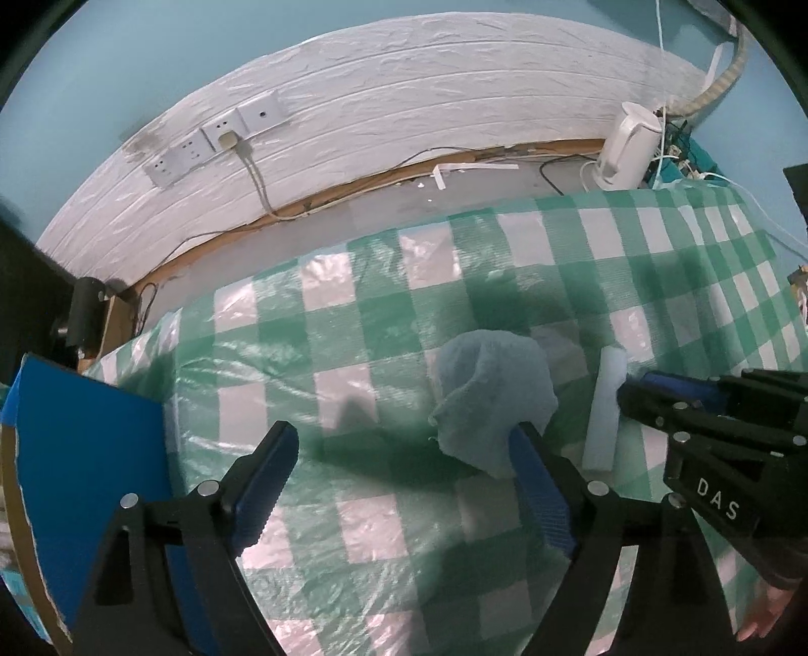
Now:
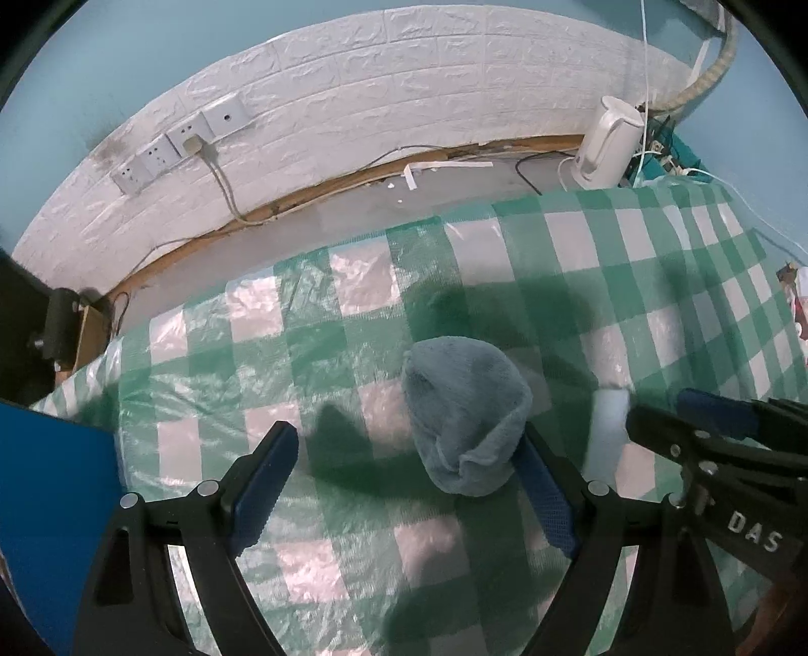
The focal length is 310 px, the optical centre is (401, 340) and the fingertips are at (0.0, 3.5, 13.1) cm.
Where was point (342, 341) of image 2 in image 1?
[410, 311]
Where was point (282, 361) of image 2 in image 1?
[353, 327]
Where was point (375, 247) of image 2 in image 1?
[439, 230]
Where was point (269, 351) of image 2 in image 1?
[341, 319]
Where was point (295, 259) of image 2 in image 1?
[366, 238]
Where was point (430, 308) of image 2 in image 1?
[486, 285]
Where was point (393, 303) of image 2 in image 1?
[455, 279]
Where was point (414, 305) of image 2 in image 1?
[474, 281]
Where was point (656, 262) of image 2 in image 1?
[674, 254]
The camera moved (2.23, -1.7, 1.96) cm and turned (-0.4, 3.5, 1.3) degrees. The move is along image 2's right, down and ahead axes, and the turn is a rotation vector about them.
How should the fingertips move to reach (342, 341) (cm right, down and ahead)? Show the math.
In image 1: (410, 311)
Lens distortion: small
With the camera's turn undone = (410, 311) rotated by (0.4, -3.5, -1.3) degrees = (390, 309)
Shift in x = 390 - 342 = 48 px
Pixels from centre = 390 - 401 = -11 px
Depth = (focal length * move right - pixels from centre * move ahead) / shift = (310 * 2.23 - (-11) * 1.96) / 48 = (691.3 - (-21.56)) / 48 = 712.86 / 48 = 14.9 cm
Right of the camera = (x - centre x) * depth / focal length = (342 - 401) * 14.9 / 310 = -2.8 cm
Down from the camera = (y - centre y) * depth / focal length = (341 - 340) * 14.9 / 310 = 0.0 cm
Offset = (right, down, depth) - fingertips = (-2.8, 0.0, 14.9) - (0.0, 3.5, 13.1) = (-2.8, -3.5, 1.8) cm
Between the fingers? no
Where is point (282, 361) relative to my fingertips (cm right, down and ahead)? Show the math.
In image 1: (353, 327)
Lens distortion: too large to triangulate
Depth by eye ~ 14.1 cm
Right of the camera ~ -5.8 cm
Down from the camera ~ 1.0 cm
Offset = (right, down, depth) - fingertips = (-5.8, 1.0, 14.1) - (0.0, 3.5, 13.1) = (-5.8, -2.5, 1.0) cm
Between the fingers? no
